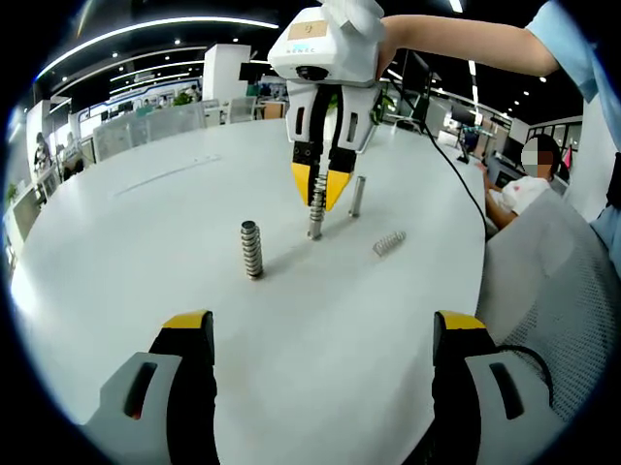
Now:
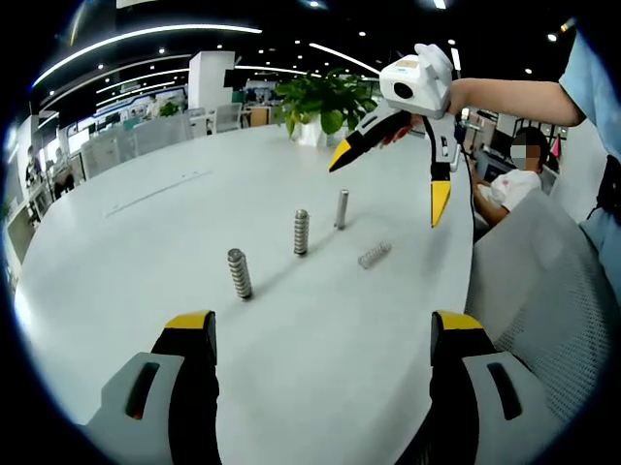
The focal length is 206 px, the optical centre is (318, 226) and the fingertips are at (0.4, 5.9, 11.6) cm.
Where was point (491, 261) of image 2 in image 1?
[503, 257]
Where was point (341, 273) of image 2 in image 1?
[353, 260]
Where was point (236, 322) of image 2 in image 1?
[243, 303]
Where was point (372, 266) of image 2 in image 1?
[386, 254]
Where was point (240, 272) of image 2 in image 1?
[252, 246]
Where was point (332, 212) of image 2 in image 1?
[347, 199]
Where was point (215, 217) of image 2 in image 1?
[227, 199]
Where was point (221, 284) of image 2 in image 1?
[230, 263]
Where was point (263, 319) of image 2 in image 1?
[271, 302]
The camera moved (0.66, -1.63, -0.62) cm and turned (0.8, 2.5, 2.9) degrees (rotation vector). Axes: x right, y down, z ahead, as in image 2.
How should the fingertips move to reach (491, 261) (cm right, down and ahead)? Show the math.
Same point in image 1: (503, 257)
Lens distortion: too large to triangulate
Depth by eye: about 21.4 cm
Right of the camera: about 24.7 cm
Down from the camera: about 5.0 cm
From the fingertips = (right, down, depth) - fingertips = (24.7, 5.0, 21.4) - (0.4, 5.9, 11.6) = (24.3, -0.9, 9.8) cm
If I closed now, would that point be between the fingertips? no
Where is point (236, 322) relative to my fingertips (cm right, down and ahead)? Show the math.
Same point in image 1: (243, 303)
Lens distortion: too large to triangulate
Depth by eye: about 16.0 cm
Right of the camera: about -7.4 cm
Down from the camera: about 8.6 cm
From the fingertips = (right, down, depth) - fingertips = (-7.4, 8.6, 16.0) - (0.4, 5.9, 11.6) = (-7.8, 2.7, 4.4) cm
If I closed now, would that point be between the fingertips? no
